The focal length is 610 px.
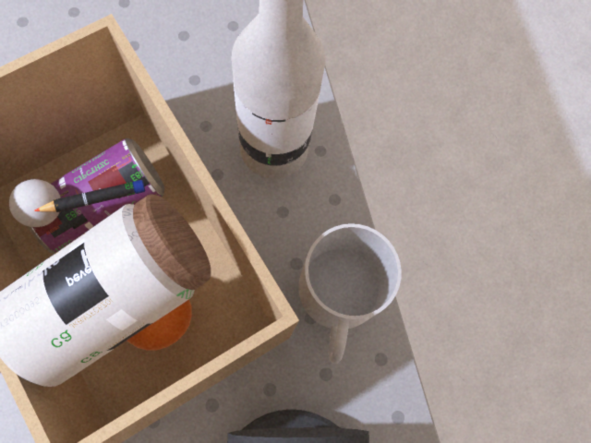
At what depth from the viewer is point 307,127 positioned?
563 millimetres

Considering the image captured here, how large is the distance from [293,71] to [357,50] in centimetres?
116.8

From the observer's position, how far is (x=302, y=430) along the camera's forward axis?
1.570ft

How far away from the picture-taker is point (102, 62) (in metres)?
0.55

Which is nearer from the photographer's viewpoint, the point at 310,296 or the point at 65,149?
the point at 310,296

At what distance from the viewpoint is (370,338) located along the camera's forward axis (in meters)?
0.62

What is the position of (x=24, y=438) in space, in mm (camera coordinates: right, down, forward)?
(-258, 207, 576)

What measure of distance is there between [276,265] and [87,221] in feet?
0.63

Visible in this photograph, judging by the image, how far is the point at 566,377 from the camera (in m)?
1.37

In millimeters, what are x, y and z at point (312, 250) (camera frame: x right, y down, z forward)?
(15, 26, 539)

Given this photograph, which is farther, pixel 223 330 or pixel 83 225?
pixel 223 330

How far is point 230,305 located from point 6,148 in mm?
264

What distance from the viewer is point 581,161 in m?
1.52

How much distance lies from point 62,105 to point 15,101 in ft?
0.16

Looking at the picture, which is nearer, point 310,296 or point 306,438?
point 306,438

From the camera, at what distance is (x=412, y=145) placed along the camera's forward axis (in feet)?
4.94

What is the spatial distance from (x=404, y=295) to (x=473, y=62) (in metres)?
0.65

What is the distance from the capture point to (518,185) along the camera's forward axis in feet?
4.89

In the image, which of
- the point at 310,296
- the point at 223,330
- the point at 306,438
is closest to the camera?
the point at 306,438

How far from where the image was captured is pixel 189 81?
2.242 ft

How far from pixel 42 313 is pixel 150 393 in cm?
20.7

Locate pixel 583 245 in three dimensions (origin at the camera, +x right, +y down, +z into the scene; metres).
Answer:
(0.693, 0.059, 1.460)

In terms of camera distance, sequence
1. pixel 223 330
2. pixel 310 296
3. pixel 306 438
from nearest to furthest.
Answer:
1. pixel 306 438
2. pixel 310 296
3. pixel 223 330
